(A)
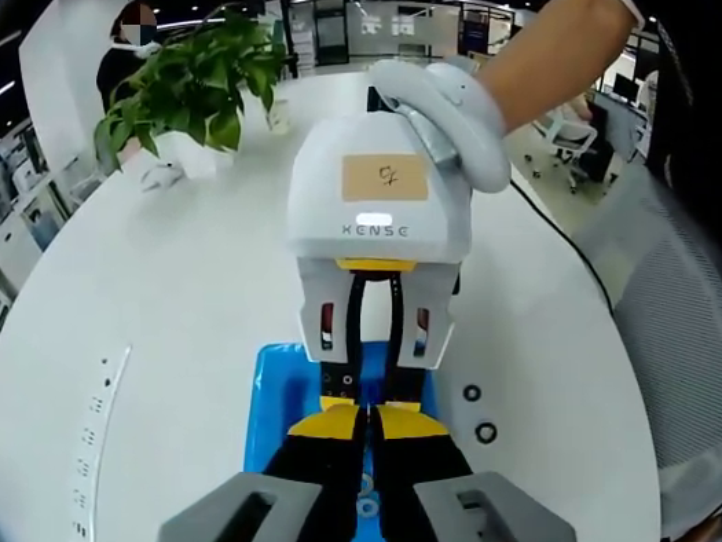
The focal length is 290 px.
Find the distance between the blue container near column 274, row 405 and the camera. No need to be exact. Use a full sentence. The blue container near column 274, row 405 appears at a camera distance of 194 mm.
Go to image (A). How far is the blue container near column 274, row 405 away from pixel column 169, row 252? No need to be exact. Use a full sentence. The Euclidean distance from the blue container near column 274, row 405 to pixel column 169, row 252 measures 305 mm.
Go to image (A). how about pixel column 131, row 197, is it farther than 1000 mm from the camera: no
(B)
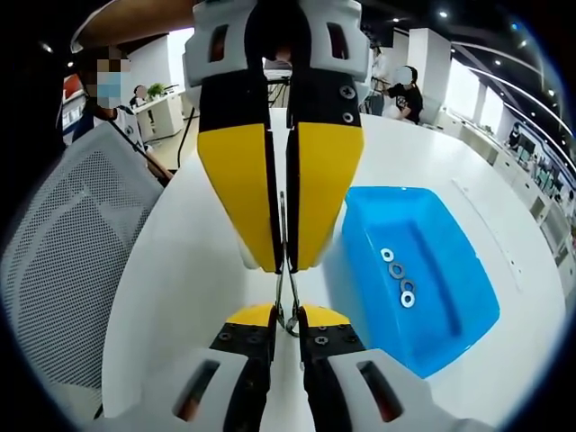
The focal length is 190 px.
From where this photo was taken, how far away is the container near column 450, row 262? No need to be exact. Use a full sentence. Measured from the camera, the container near column 450, row 262 is 143 mm away.
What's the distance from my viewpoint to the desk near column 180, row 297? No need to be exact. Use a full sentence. The camera is separated from the desk near column 180, row 297 by 142 mm.
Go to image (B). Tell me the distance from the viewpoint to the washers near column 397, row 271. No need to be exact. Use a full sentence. In camera coordinates, the washers near column 397, row 271 have a depth of 161 mm.
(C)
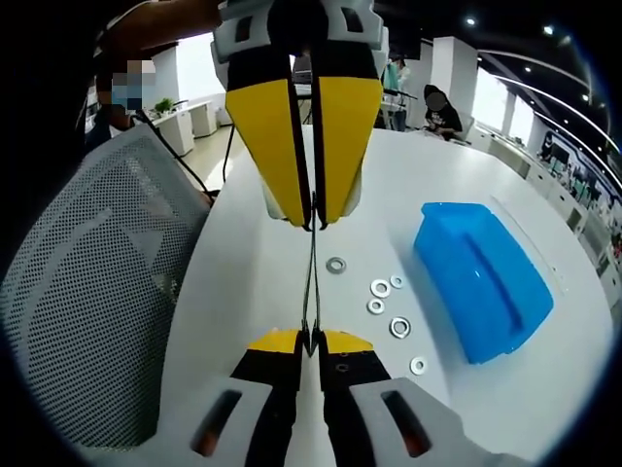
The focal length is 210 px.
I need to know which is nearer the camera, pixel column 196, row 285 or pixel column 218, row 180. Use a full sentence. Between pixel column 196, row 285 and pixel column 218, row 180, the one more in the foreground is pixel column 196, row 285.
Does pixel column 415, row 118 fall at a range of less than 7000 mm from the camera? yes
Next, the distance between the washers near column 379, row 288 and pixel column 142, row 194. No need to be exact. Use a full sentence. Between the washers near column 379, row 288 and pixel column 142, row 194, the distance is 268 mm.
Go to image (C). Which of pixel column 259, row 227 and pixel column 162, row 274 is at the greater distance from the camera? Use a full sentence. Depth comparison of pixel column 259, row 227 and pixel column 162, row 274: the farther is pixel column 259, row 227.
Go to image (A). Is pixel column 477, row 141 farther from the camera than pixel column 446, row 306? no
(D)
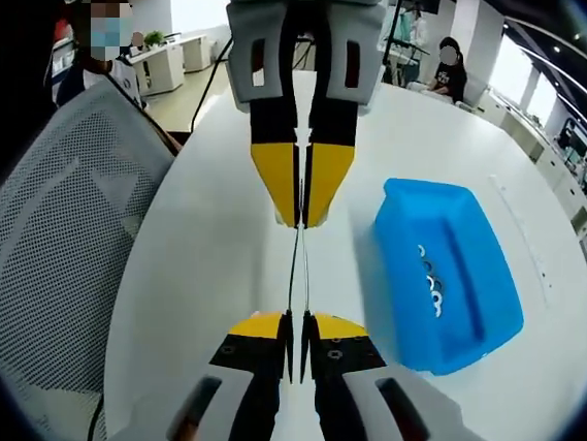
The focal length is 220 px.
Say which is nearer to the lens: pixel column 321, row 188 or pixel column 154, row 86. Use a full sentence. Of pixel column 321, row 188 and pixel column 154, row 86, the shallower in depth is pixel column 321, row 188.
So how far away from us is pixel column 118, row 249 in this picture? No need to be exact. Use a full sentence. The picture puts pixel column 118, row 249 at a depth of 185 mm.
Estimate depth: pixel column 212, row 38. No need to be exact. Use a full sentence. From the lens, pixel column 212, row 38 is about 2867 mm away.
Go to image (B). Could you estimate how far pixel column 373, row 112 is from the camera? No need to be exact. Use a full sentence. Pixel column 373, row 112 lies at roughly 1899 mm from the camera.
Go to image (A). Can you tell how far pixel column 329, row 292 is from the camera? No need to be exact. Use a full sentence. The picture puts pixel column 329, row 292 at a depth of 150 mm.
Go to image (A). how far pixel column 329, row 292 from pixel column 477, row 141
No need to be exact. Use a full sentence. As the crow flies, pixel column 329, row 292 to pixel column 477, row 141 is 102 mm.
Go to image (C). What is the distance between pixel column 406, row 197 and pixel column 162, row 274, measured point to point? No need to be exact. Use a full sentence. Going straight from pixel column 406, row 197 to pixel column 162, row 274 covers 349 mm.
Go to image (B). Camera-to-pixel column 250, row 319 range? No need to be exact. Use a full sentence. The picture puts pixel column 250, row 319 at a depth of 84 mm.
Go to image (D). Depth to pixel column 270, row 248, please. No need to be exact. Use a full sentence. The picture puts pixel column 270, row 248 at a depth of 194 mm.
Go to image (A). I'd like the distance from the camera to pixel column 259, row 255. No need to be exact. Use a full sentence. The z-distance from the camera to pixel column 259, row 255 is 344 mm.
